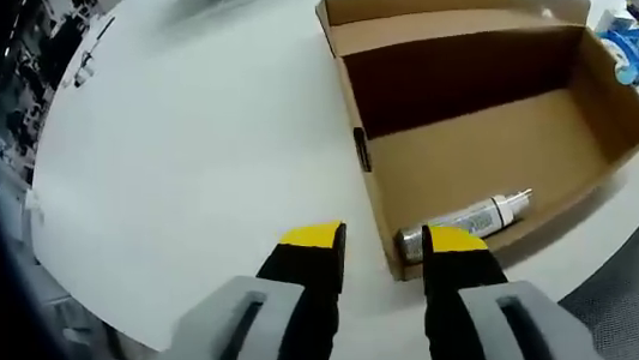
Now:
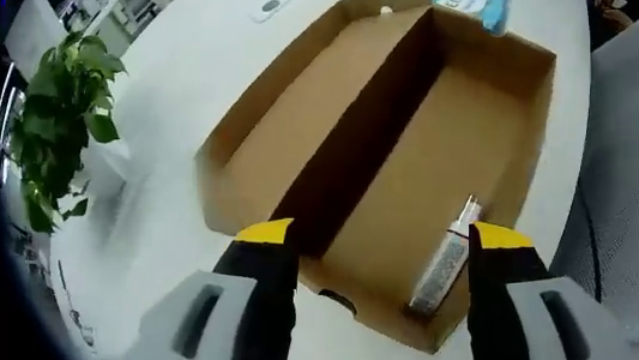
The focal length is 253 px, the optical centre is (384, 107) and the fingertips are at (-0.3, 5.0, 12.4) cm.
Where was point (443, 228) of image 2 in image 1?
[488, 194]
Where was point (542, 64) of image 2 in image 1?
out of view
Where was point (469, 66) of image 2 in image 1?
[581, 100]
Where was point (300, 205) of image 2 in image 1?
[376, 75]
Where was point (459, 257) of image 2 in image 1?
[484, 227]
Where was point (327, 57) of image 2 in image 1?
[474, 13]
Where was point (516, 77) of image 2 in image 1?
[614, 132]
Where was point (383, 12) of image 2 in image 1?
[542, 12]
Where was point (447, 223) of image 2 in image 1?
[494, 194]
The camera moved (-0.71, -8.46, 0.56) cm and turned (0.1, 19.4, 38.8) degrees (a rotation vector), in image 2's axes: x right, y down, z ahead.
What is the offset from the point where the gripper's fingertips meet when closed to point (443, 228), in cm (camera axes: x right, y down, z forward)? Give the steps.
Same point in image 1: (488, 194)
Lens distortion: too large to triangulate
Depth ≈ 22.8 cm
Right of the camera ≈ 5.9 cm
Down from the camera ≈ 12.0 cm
From the fingertips = (right, down, depth) − fingertips = (5.9, 12.0, 22.8) − (-0.3, 5.0, 12.4) = (6.2, 7.0, 10.4) cm
Would closing now pinch that exact spot? no
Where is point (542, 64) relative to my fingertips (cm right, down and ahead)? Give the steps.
Same point in image 1: out of view, so can't triangulate
Depth ≈ 23.8 cm
Right of the camera ≈ 17.5 cm
Down from the camera ≈ -4.8 cm
From the fingertips = (right, down, depth) − fingertips = (17.5, -4.8, 23.8) − (-0.3, 5.0, 12.4) = (17.8, -9.8, 11.4) cm
Would closing now pinch that exact spot? no
